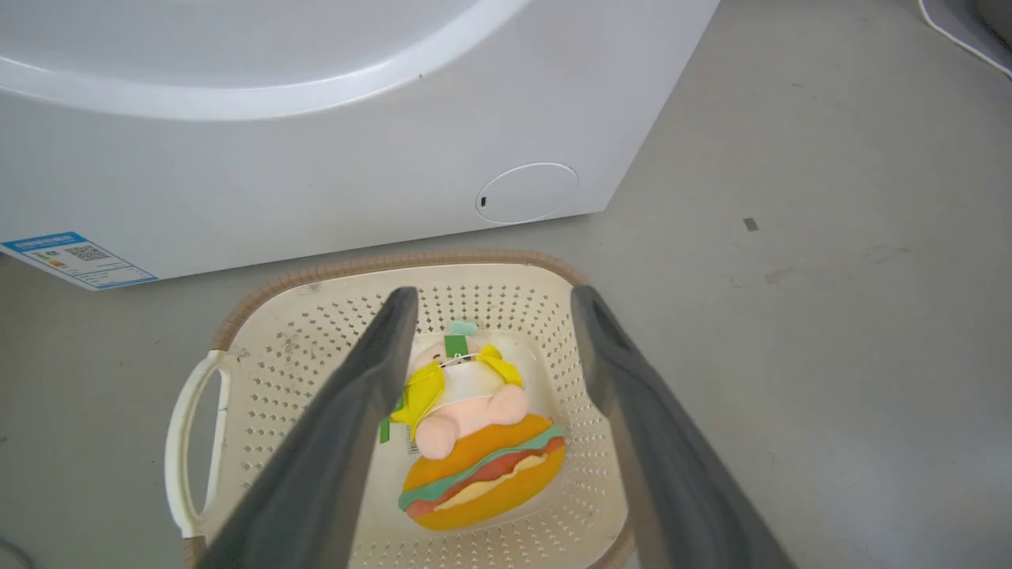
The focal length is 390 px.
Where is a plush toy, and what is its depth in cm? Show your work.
Position in the image: (465, 396)
Endpoints: (394, 421), (511, 364)
Apparent size = sqrt((511 - 394)**2 + (421 - 364)**2) = 130 px
Real size ~ 11.9 cm
Distance from the camera = focal length * real size / apparent size = 390 * 11.9 / 130 = 35.7 cm
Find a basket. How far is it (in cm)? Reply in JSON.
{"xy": [286, 337], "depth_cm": 34.2}
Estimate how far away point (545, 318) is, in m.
0.381
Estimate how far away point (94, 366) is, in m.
0.413
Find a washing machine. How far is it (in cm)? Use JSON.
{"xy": [254, 131], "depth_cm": 27.3}
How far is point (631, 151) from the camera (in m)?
0.389
